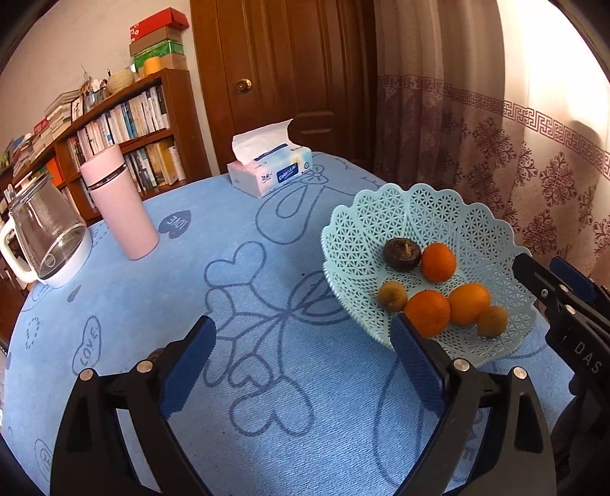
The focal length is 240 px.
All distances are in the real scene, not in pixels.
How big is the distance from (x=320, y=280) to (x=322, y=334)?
0.060 metres

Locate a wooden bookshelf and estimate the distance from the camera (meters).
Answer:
(126, 126), 0.727 meters

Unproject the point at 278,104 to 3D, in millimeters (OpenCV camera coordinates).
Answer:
(-112, -669, 919)

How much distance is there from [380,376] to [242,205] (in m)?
0.299

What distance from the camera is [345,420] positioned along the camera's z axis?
131 mm

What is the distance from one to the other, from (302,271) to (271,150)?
243 millimetres

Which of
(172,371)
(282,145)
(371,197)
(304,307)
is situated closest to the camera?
(172,371)

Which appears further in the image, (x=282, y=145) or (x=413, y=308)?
(x=282, y=145)

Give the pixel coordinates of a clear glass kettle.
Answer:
[45,237]

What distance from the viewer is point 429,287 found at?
20.5cm

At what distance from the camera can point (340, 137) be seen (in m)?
1.041

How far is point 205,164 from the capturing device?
1.031 metres

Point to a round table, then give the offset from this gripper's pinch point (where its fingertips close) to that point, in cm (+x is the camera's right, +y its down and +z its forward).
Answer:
[267,244], offset (-4.2, -4.3, 14.4)

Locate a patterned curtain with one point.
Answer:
(495,145)

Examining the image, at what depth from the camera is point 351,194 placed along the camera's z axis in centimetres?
34.2

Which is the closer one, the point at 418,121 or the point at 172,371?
the point at 172,371

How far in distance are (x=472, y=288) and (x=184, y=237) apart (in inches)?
13.67

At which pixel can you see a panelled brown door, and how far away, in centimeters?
[289, 65], 80.0 centimeters

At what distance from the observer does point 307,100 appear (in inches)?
36.18

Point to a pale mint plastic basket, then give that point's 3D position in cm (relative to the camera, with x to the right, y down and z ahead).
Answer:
(431, 214), at (15.4, -4.5, 25.0)

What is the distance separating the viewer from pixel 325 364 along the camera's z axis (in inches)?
6.54

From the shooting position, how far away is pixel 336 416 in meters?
0.134

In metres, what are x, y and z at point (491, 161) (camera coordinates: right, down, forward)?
(0.622, -0.298, 0.545)
